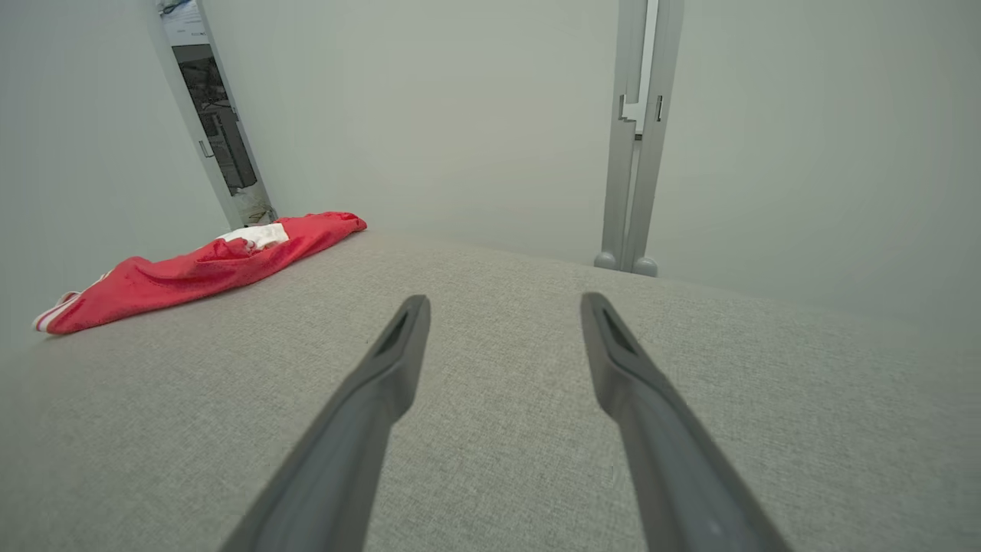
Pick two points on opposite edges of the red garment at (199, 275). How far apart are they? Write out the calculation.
Real size ≈ 4.6 cm
Opposite edges: (194, 252), (205, 296)
Size in the image = sqrt((205 - 194)^2 + (296 - 252)^2) = 45 px
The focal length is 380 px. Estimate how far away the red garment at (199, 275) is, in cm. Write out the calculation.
Distance from the camera = focal length * real size / size in the image = 380 * 4.6 / 45 = 38.8 cm
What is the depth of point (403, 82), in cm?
72.2
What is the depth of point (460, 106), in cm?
68.9
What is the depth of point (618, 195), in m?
0.635
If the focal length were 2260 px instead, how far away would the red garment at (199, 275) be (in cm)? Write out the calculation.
Distance from the camera = focal length * real size / size in the image = 2260 * 4.6 / 45 = 231.0 cm
